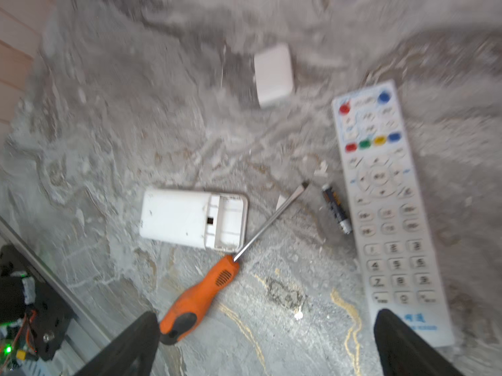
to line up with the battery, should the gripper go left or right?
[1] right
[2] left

[1] right

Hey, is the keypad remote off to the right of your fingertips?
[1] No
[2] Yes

[2] Yes

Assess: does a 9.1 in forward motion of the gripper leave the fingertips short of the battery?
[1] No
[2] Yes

[1] No

